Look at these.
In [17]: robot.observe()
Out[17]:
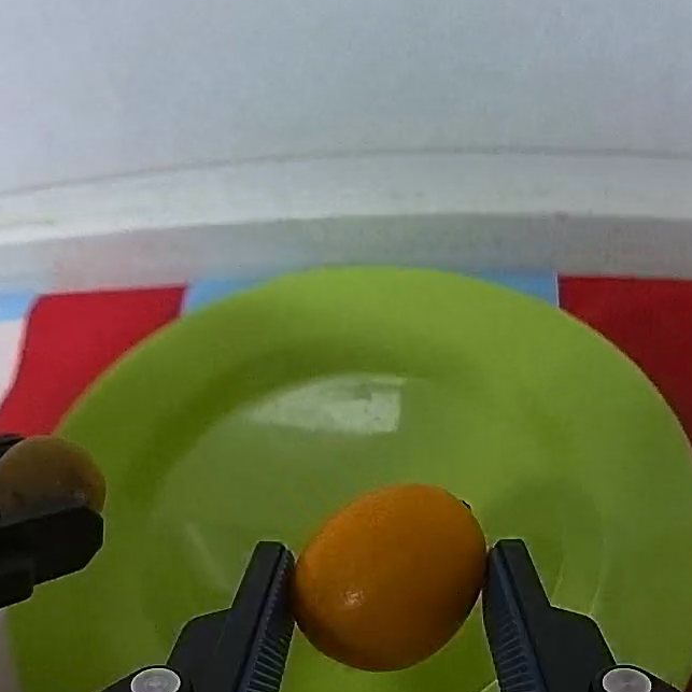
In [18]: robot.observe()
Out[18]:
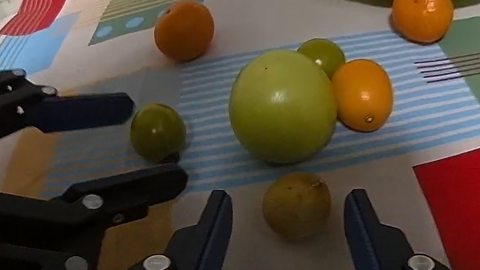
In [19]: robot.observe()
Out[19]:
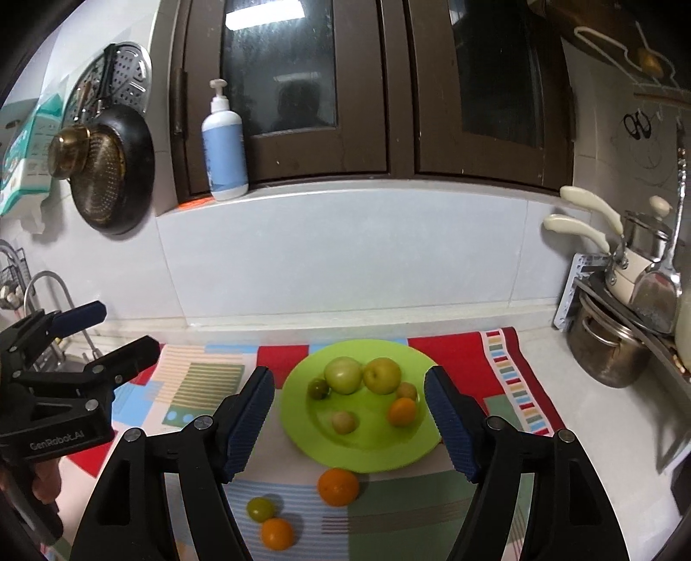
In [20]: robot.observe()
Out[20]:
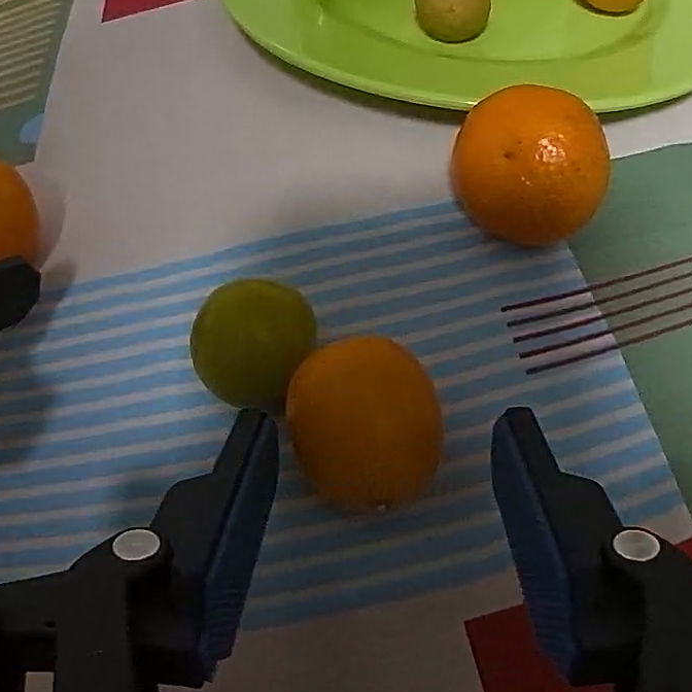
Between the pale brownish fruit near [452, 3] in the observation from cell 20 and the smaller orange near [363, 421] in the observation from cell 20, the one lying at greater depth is the pale brownish fruit.
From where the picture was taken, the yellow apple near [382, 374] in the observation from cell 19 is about 31.3 centimetres away.
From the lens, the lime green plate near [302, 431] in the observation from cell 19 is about 27.5 centimetres away.
